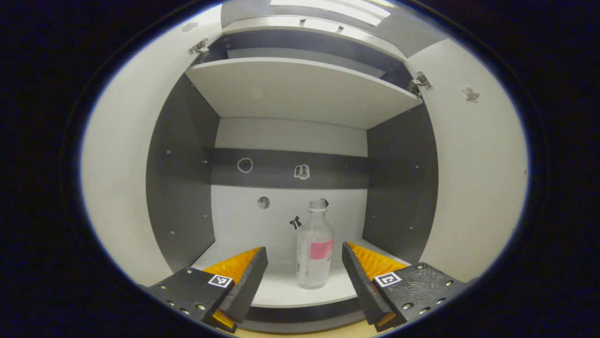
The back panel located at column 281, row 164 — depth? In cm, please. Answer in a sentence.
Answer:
Along the camera's viewing axis, the back panel located at column 281, row 164 is 42.3 centimetres out.
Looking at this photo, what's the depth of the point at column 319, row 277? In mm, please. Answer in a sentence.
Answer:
From the lens, the point at column 319, row 277 is about 202 millimetres away.
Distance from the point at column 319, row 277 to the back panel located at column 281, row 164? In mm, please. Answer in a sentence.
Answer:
The vector from the back panel located at column 281, row 164 to the point at column 319, row 277 has a length of 333 millimetres.
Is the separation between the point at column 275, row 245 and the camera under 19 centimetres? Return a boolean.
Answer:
false
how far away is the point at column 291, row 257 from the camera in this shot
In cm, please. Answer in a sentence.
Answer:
The camera is separated from the point at column 291, row 257 by 34.4 centimetres.
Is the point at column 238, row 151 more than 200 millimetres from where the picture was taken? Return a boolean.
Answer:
true
